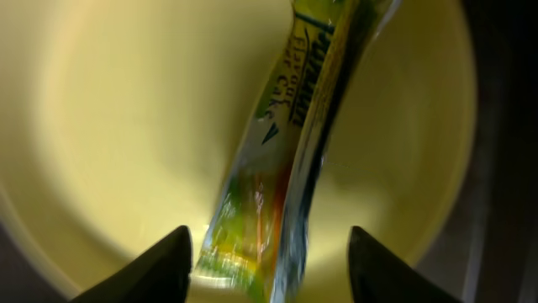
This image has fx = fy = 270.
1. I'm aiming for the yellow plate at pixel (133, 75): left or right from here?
The answer is left.
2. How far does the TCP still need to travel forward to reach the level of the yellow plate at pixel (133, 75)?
Close to 2.2in.
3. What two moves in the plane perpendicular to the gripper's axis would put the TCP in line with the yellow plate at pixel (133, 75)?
You'd move 2.4in to the left and 2.0in up.
